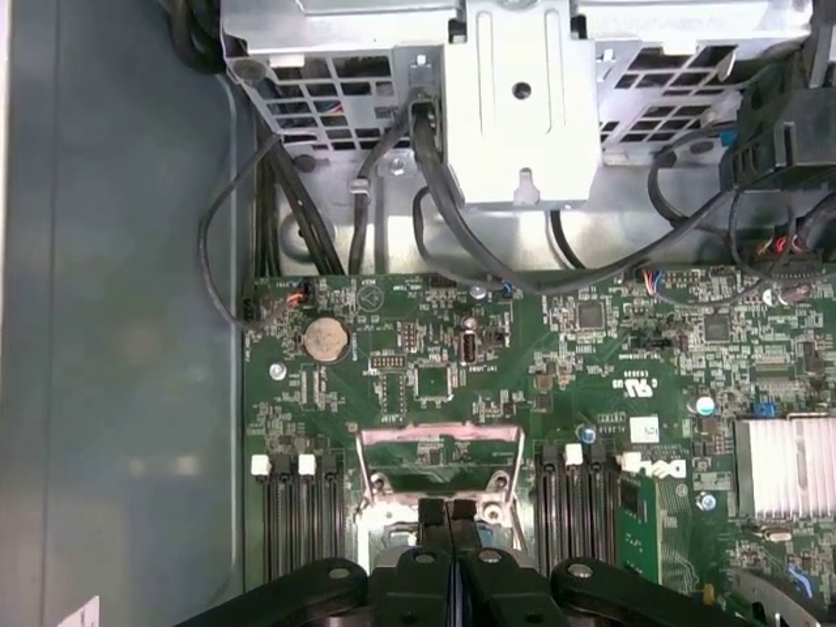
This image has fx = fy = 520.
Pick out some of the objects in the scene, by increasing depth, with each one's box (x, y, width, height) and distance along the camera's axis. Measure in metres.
- black cable: [413, 115, 313, 180], 0.178 m
- black cable: [169, 0, 57, 74], 0.191 m
- black cable: [197, 135, 89, 197], 0.205 m
- black cable: [797, 193, 39, 54], 0.223 m
- silver heat sink: [735, 417, 101, 102], 0.223 m
- black memory slot: [603, 468, 15, 96], 0.228 m
- black cable: [647, 123, 90, 117], 0.230 m
- black cable: [349, 106, 60, 168], 0.230 m
- black cable: [729, 189, 68, 93], 0.230 m
- black memory slot: [589, 464, 18, 98], 0.232 m
- black memory slot: [567, 466, 22, 92], 0.233 m
- green circuit board: [244, 276, 592, 327], 0.237 m
- black cable: [550, 210, 37, 59], 0.245 m
- black cable: [413, 187, 93, 103], 0.249 m
- black cable: [268, 144, 77, 130], 0.256 m
- black cable: [260, 166, 21, 111], 0.260 m

